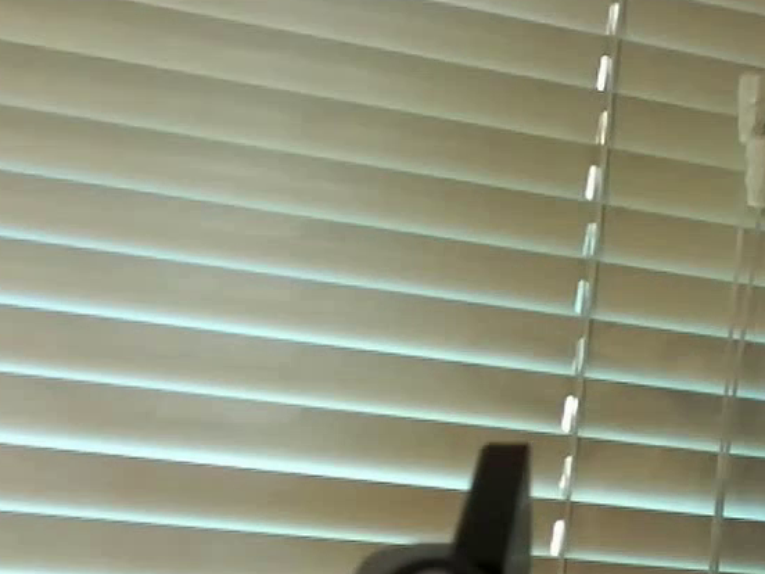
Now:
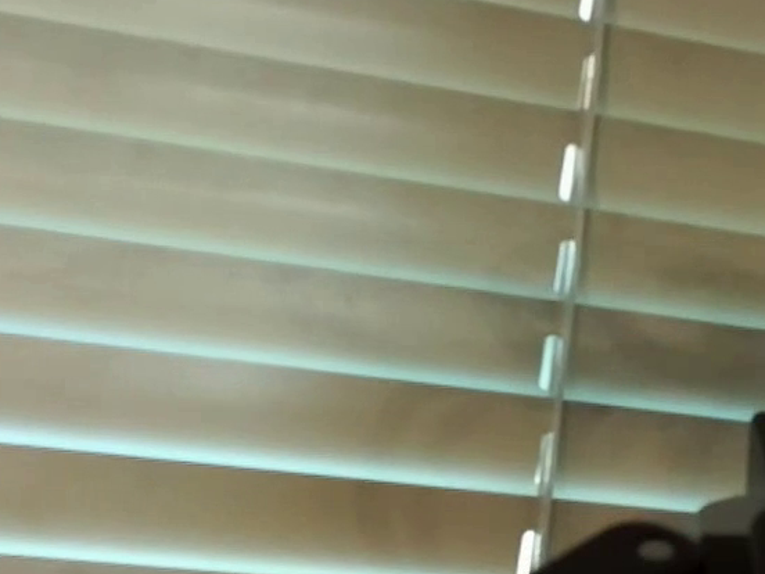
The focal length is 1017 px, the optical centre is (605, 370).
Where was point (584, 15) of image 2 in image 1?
[599, 88]
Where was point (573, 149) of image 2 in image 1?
[594, 168]
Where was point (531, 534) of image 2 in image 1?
[569, 398]
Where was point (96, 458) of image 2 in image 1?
[316, 345]
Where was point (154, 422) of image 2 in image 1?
[349, 325]
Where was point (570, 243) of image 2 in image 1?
[593, 225]
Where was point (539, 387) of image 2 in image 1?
[573, 310]
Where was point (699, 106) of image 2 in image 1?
[669, 142]
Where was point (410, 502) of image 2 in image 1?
[498, 376]
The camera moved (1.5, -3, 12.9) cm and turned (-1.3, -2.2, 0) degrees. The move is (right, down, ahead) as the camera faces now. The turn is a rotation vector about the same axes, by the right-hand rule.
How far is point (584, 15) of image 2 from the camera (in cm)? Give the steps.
Same point in image 1: (599, 88)
Lens distortion: small
Without the rotation = (599, 88) rotated by (1.3, 2.2, 0) degrees = (638, 63)
Parallax in x = 638 − 584 = 54 px
Pixels from centre = 638 − 605 = 33 px
Depth = (focal length × move right − pixels from centre × move ahead) / parallax = (1017 × 1.5 − 33 × 12.9) / 54 = (1525.5 − 425.7) / 54 = 1099.8 / 54 = 20.4 cm
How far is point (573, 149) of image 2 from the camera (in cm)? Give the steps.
Same point in image 1: (594, 168)
Lens distortion: small
Without the rotation = (594, 168) rotated by (1.3, 2.2, 0) degrees = (633, 144)
Parallax in x = 633 − 573 = 60 px
Pixels from centre = 633 − 605 = 28 px
Depth = (focal length × move right − pixels from centre × move ahead) / parallax = (1017 × 1.5 − 28 × 12.9) / 60 = (1525.5 − 361.2) / 60 = 1164.3 / 60 = 19.4 cm
